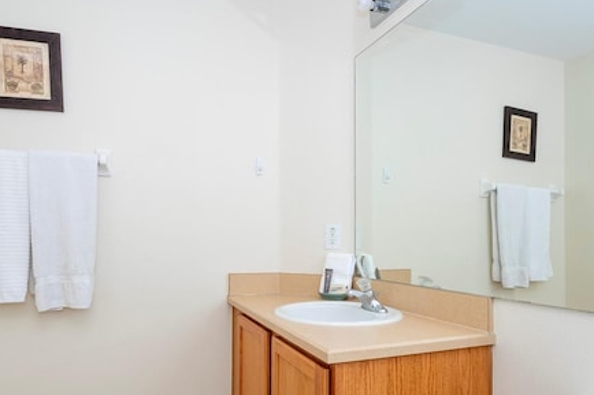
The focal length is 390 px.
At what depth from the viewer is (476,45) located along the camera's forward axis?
140 cm

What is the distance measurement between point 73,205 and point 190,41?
0.95m

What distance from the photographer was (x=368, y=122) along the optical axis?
1.83 meters

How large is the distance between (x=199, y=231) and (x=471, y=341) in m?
1.27

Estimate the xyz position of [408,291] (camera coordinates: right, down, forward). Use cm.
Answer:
(43, 37, 151)

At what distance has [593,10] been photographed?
1026 millimetres

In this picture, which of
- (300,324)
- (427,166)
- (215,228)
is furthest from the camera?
(215,228)

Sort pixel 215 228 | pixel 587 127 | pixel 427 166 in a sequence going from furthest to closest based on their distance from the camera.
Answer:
1. pixel 215 228
2. pixel 427 166
3. pixel 587 127

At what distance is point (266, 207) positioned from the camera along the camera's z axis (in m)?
2.04

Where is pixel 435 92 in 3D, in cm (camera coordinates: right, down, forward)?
(53, -40, 156)

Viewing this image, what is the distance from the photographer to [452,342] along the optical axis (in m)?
1.10

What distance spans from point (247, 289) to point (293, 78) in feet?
3.60

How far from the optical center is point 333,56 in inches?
77.7

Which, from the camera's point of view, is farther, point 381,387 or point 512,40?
point 512,40

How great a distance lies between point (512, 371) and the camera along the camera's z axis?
1.10 meters

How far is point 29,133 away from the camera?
1656 mm

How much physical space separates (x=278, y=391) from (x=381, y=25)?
1.53 m

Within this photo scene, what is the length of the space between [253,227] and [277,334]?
0.79m

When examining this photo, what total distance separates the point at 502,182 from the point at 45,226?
5.56 ft

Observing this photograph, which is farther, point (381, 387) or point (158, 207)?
point (158, 207)

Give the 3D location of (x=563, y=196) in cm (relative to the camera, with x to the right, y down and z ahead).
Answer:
(68, 0, 103)

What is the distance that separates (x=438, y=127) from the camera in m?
1.54

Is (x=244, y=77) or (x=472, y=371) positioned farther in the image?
(x=244, y=77)
